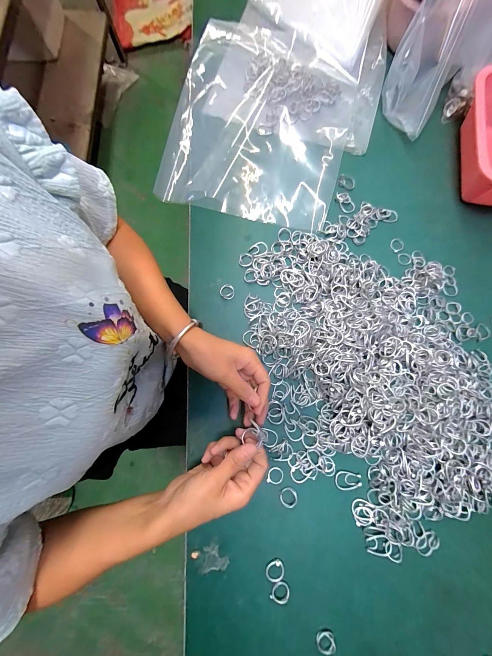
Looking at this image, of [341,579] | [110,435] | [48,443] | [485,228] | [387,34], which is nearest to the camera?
[48,443]

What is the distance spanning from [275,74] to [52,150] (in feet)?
1.59

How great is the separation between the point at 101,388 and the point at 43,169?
0.604ft

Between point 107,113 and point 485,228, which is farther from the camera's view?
point 107,113

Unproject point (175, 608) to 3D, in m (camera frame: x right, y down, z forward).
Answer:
(-0.238, 0.944, 0.895)

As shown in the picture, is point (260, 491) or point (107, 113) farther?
point (107, 113)

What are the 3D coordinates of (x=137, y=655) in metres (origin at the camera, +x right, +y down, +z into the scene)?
(-0.360, 1.089, 0.883)

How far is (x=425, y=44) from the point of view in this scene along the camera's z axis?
0.44 meters

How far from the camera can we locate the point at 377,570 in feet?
1.10

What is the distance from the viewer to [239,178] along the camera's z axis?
46.4cm

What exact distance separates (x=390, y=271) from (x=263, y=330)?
0.750ft

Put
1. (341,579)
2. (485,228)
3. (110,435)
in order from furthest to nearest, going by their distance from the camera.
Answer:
(485,228), (341,579), (110,435)

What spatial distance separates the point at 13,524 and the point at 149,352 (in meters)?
0.20

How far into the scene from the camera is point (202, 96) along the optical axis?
1.629ft

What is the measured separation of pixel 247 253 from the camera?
428mm

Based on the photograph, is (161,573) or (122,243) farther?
(161,573)

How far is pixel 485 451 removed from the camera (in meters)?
0.36

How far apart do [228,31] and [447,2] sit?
374 mm

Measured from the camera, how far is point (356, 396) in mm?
357

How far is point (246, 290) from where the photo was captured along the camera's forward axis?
0.42 metres

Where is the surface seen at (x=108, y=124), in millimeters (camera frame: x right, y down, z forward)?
(-742, -1097, 1433)

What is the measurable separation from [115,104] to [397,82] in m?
1.50

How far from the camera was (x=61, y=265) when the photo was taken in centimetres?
20.8
